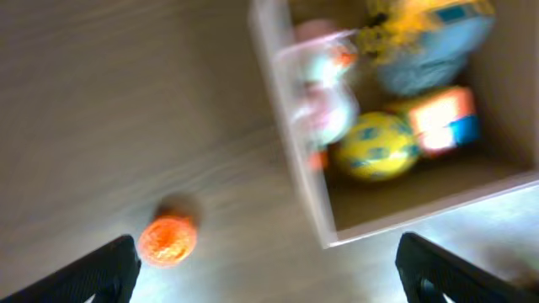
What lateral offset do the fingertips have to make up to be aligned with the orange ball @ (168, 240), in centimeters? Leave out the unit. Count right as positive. -10.4
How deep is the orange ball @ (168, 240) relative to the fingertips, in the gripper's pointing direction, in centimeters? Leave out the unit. 14.0
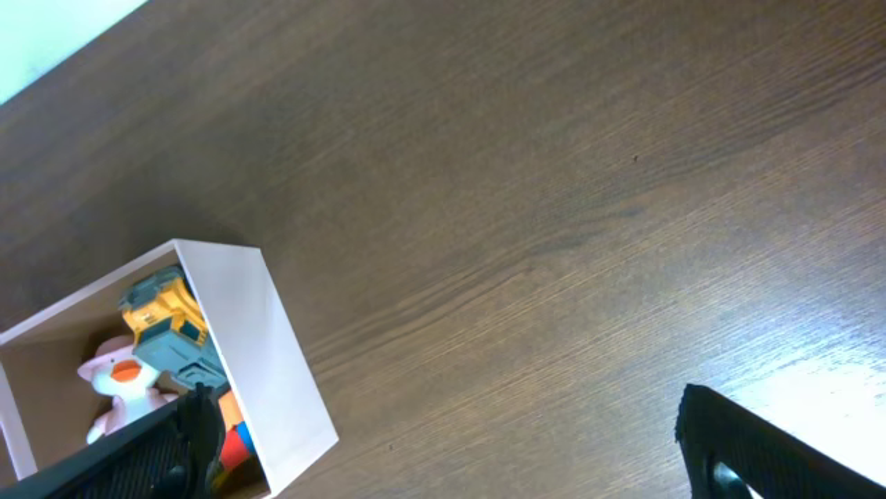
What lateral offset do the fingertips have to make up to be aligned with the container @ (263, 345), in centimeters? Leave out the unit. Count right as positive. -13.6
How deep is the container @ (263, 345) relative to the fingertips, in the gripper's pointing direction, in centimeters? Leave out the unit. 21.0
